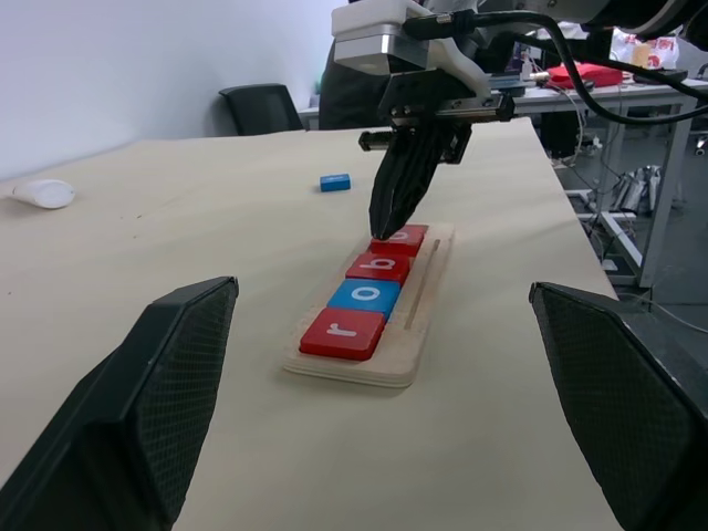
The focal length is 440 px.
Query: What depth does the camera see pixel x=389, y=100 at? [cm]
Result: About 25.2 cm.
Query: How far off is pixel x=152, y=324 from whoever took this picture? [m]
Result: About 0.070 m.
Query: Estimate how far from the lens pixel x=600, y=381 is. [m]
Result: About 0.074 m.
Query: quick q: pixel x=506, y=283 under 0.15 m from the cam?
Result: No.
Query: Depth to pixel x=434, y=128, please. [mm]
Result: About 257 mm.
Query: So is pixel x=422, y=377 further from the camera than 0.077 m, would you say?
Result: Yes.
